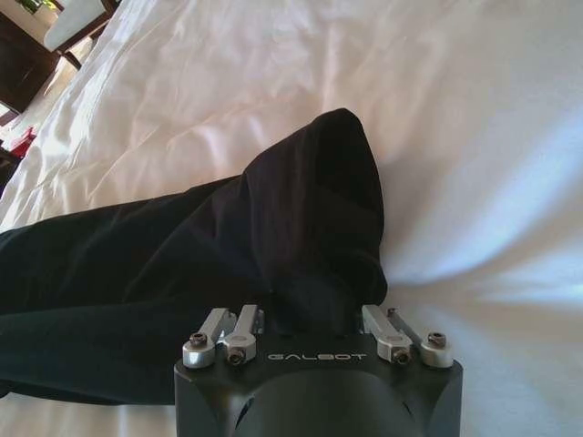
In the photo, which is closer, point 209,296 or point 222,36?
point 209,296

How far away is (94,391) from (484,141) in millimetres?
303

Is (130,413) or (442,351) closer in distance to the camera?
(442,351)

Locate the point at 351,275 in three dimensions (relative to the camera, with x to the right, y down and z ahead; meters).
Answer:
(0.034, 0.029, 0.191)

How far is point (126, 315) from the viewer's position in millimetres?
255

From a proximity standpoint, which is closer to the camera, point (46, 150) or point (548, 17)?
point (548, 17)

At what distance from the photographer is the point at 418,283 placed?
0.612ft

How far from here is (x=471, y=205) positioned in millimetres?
188

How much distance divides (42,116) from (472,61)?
4.210 meters

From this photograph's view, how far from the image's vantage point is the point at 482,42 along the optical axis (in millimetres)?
230

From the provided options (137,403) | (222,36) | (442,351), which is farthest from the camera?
(222,36)

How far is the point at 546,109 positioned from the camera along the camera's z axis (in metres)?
0.188

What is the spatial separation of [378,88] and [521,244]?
15.2 cm

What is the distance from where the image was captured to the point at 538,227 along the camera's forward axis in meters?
0.167

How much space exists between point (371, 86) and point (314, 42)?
117 millimetres

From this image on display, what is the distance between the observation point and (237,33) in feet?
1.444

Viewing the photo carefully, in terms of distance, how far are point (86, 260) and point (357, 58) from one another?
30.0 cm

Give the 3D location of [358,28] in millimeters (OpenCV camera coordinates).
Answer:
(64, -175, 321)

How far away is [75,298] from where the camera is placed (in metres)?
0.321

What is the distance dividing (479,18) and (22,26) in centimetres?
551.4

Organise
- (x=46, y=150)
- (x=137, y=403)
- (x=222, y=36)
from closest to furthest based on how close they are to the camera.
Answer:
(x=137, y=403) → (x=222, y=36) → (x=46, y=150)

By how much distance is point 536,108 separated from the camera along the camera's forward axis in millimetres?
191

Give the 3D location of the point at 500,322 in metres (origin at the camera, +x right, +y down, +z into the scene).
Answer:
(0.096, 0.046, 0.160)
